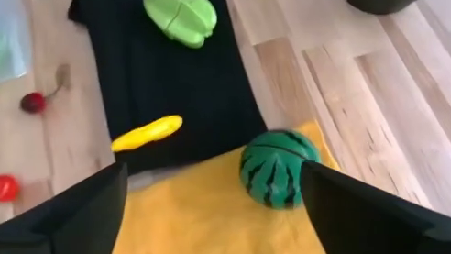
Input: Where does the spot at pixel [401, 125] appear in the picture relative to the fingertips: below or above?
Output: Above.
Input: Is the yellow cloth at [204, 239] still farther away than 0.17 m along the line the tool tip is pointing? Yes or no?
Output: No.
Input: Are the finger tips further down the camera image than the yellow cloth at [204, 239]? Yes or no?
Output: No.
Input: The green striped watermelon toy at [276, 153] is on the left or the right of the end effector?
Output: Right.
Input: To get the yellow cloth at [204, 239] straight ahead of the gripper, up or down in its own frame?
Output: Down.
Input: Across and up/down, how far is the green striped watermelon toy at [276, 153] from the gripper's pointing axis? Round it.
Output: Right: 0.05 m / down: 0.04 m.
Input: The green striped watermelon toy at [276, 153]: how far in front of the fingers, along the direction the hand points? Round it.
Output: 0.09 m.
